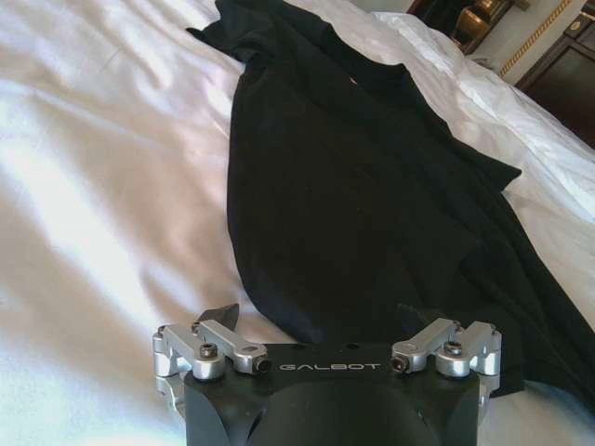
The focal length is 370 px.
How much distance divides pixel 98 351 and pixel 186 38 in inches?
14.69

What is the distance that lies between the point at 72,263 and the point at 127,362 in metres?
0.057

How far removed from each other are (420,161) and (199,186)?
33.1 centimetres

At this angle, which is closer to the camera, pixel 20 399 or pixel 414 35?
pixel 20 399

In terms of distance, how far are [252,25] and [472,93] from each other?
987 mm

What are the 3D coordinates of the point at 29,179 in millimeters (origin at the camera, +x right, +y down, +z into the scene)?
(-144, -26, 194)

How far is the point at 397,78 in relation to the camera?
64.6 centimetres

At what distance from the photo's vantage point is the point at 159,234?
0.687 ft

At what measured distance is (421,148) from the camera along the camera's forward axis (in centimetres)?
51.7

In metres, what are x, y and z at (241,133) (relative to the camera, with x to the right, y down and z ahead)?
(-0.051, -0.085, 0.330)

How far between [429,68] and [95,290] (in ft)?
4.111

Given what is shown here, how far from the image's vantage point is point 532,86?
208.2 centimetres

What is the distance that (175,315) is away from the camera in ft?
0.596

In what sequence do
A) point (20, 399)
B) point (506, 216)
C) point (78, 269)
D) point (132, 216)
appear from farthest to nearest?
point (506, 216) → point (132, 216) → point (78, 269) → point (20, 399)

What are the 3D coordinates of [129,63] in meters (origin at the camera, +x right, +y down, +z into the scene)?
(-0.150, -0.147, 0.324)

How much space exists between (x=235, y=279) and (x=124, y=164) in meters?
0.107

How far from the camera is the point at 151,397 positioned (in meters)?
0.155

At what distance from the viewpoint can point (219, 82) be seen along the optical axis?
0.369 meters

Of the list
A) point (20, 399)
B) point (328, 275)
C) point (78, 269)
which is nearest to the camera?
point (20, 399)

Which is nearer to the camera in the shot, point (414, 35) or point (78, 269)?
point (78, 269)

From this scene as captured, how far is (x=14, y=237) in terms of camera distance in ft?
0.559

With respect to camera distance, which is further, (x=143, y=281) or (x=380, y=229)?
(x=380, y=229)

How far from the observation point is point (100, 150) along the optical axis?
0.237 m
